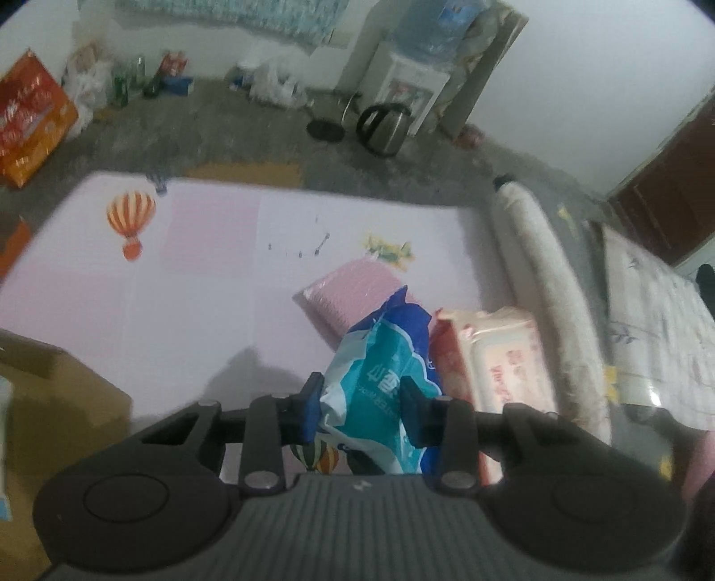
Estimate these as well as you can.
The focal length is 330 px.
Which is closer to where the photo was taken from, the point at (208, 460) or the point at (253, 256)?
The point at (208, 460), by the look of it.
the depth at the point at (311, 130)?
Looks like 1160 mm.
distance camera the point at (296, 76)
1235 mm.
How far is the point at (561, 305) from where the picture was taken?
I'd say 314 mm.
